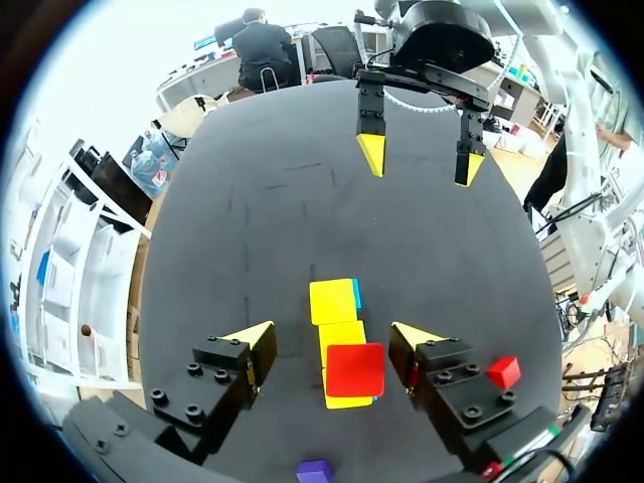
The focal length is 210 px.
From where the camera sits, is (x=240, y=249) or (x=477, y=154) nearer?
(x=477, y=154)

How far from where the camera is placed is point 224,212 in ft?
0.96

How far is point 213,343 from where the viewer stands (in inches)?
2.78

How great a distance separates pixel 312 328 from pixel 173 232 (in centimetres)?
28.1

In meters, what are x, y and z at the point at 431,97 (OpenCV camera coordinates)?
(0.272, -0.407, 0.426)

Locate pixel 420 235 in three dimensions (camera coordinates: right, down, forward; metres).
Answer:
(0.114, -0.013, 0.256)

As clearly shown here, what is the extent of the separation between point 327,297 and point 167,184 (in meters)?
2.12

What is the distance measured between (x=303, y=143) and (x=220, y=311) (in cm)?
30.4

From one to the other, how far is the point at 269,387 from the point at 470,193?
1.282ft

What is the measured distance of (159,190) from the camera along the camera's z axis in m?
1.40

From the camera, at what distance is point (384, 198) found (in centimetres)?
28.4

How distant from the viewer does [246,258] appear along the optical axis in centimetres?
25.9

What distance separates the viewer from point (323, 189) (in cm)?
29.6

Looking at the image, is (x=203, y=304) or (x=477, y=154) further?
(x=203, y=304)

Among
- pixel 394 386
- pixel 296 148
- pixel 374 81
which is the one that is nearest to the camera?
pixel 374 81

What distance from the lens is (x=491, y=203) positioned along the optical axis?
27.2 cm

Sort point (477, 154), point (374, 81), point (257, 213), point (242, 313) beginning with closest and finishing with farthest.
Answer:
point (374, 81) < point (477, 154) < point (242, 313) < point (257, 213)

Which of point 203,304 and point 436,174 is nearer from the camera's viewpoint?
point 203,304

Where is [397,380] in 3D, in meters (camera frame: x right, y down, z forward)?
(0.071, 0.144, 0.185)

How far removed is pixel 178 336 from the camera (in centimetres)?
21.5

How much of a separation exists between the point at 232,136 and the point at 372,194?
339mm

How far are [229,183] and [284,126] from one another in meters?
0.17

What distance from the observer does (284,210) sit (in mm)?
285
